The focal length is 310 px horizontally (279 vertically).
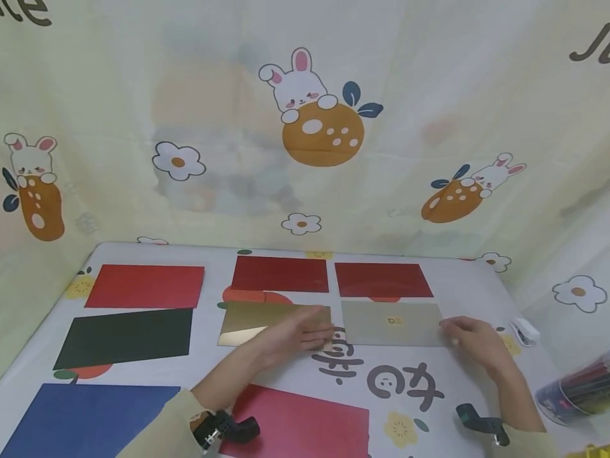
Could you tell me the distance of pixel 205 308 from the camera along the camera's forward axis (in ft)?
2.14

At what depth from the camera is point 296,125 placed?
49.9 centimetres

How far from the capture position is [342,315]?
67.1cm

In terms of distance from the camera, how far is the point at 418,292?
0.74m

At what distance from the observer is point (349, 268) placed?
2.556ft

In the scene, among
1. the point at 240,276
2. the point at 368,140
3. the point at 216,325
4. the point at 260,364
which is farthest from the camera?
the point at 240,276

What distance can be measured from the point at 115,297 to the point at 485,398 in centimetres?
73.7

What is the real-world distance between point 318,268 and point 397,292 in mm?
196

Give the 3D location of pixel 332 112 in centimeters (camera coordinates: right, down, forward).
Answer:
(4.2, -20.0, 48.2)

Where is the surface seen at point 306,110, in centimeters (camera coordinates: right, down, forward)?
(0.3, -20.1, 47.7)

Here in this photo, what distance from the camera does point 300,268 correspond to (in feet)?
2.52

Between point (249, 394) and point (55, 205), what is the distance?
0.53 m

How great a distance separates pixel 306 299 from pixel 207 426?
0.33m

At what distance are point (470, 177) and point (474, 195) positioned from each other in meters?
0.06

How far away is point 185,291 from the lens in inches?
26.41

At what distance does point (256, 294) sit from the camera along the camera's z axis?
0.69 meters

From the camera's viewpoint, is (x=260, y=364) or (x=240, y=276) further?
(x=240, y=276)

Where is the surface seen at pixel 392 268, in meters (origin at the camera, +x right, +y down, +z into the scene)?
(0.222, 0.111, 0.797)

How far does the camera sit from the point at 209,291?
683mm

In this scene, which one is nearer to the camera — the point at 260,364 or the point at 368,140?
the point at 260,364

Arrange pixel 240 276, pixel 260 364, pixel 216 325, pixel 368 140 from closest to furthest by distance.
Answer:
pixel 260 364 → pixel 368 140 → pixel 216 325 → pixel 240 276

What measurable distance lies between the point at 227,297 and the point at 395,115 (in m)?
0.51
